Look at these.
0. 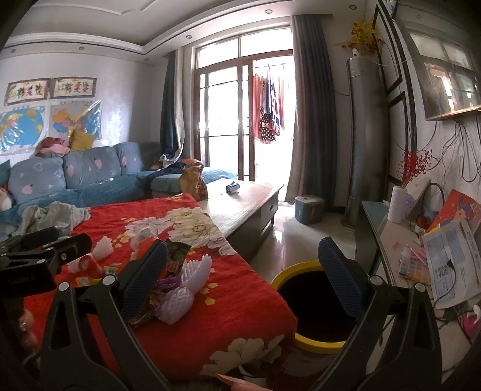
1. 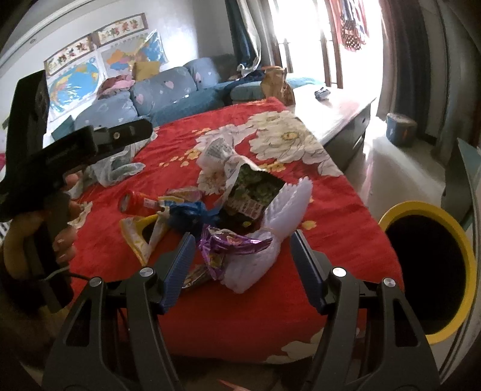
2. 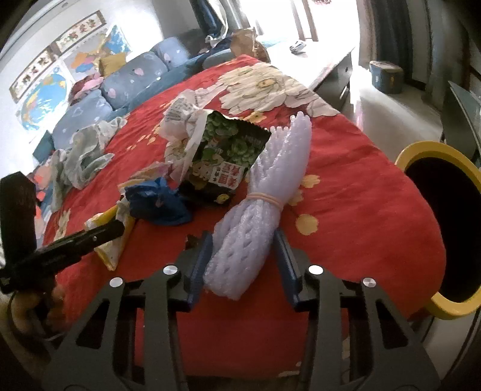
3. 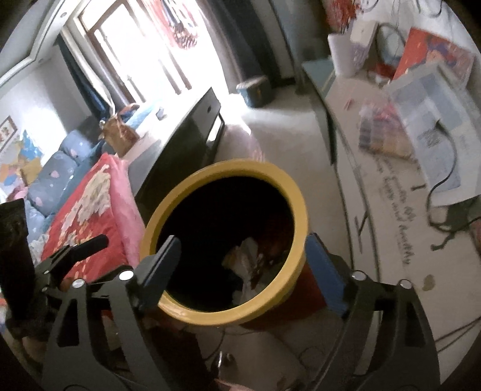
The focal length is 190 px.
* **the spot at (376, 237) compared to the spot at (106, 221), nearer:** The spot at (376, 237)
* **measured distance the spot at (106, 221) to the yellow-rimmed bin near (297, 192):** 0.3 m
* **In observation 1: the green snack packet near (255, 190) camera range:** 0.2 m
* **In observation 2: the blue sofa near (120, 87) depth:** 1.8 m
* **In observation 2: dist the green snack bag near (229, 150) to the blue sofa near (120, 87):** 2.7 m
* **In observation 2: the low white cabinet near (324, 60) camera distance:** 0.7 m
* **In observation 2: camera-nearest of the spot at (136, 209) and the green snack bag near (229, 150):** The green snack bag near (229, 150)
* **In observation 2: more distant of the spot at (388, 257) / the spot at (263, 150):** The spot at (263, 150)
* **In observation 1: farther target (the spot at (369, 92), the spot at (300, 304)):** The spot at (369, 92)
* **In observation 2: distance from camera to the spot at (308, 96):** 0.2 m
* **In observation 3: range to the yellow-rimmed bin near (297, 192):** 0.2 m
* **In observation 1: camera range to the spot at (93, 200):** 0.4 m
